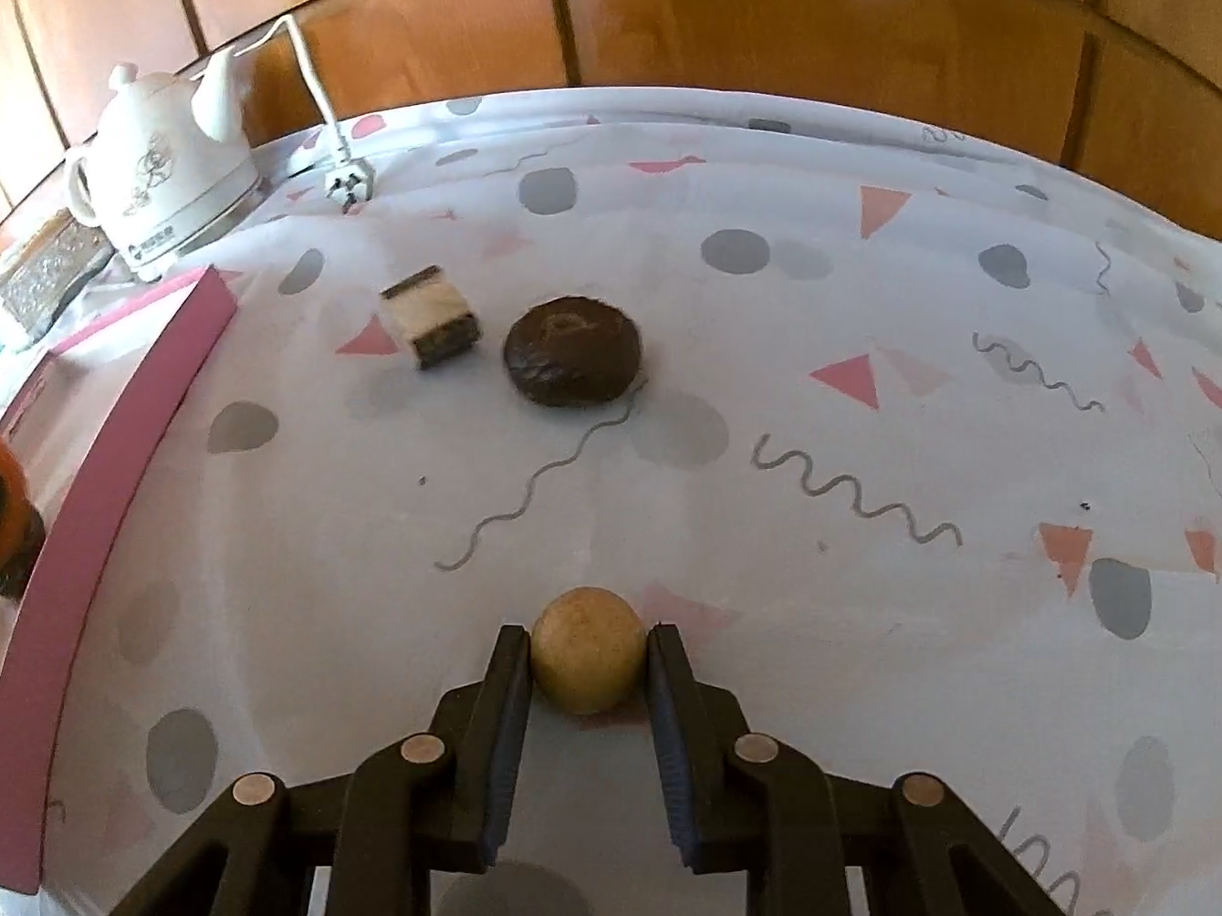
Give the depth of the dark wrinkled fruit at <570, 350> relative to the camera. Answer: 164 millimeters
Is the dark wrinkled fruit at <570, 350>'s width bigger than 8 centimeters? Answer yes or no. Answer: No
